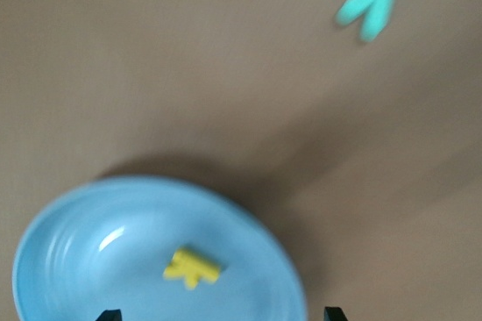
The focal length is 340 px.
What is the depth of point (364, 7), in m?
0.168
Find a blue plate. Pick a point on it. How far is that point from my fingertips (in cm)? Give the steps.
Where the fingertips would meet: pixel (225, 314), depth ≈ 16.4 cm
Blue plate: pixel (95, 254), depth ≈ 23.4 cm
Ahead = object depth - fingertip depth = 23.4 - 16.4 = 7.0 cm
Right of the fingertips ≈ -9.4 cm
Down from the fingertips ≈ -1.5 cm
Total distance = √(ahead² + right² + down²) = √(7.0² + (-9.4)² + (-1.5)²) = 11.8 cm
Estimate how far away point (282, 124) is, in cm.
19.8
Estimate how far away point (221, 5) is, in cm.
17.8
